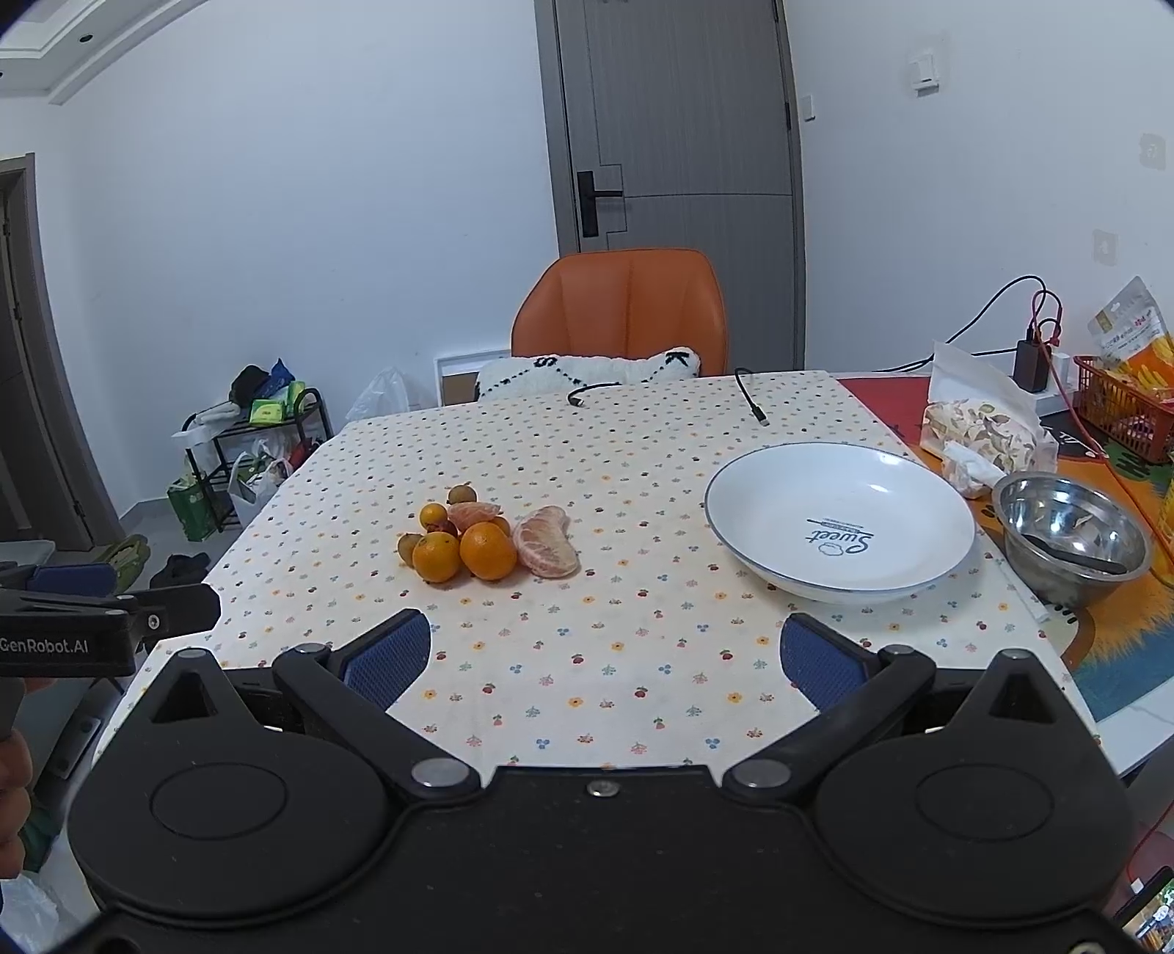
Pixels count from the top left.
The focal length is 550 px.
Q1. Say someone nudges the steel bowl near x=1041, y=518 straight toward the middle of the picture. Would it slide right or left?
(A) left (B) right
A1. (A) left

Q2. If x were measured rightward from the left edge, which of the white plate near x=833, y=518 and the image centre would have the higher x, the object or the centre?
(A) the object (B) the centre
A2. (A) the object

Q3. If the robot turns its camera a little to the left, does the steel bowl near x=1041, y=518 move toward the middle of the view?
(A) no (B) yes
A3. (A) no

